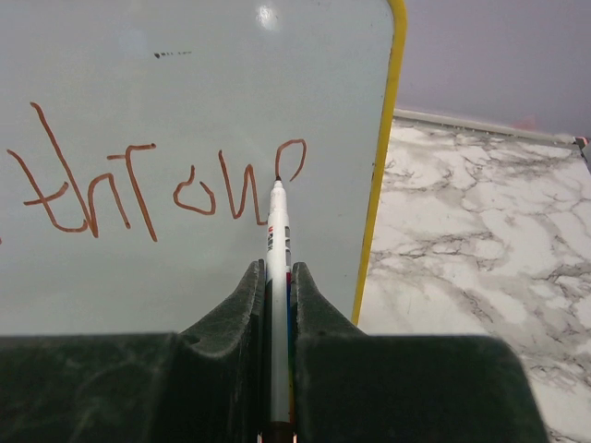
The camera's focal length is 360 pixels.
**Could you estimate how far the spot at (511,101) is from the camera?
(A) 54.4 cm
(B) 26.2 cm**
(A) 54.4 cm

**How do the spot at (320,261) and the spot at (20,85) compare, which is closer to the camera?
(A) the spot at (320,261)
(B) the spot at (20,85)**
(B) the spot at (20,85)

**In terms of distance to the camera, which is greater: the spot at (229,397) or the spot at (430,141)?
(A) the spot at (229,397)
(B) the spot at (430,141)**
(B) the spot at (430,141)

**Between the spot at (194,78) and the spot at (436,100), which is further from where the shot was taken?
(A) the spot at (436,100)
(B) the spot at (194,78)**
(A) the spot at (436,100)

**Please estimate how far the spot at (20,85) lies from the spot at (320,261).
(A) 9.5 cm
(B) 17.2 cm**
(B) 17.2 cm

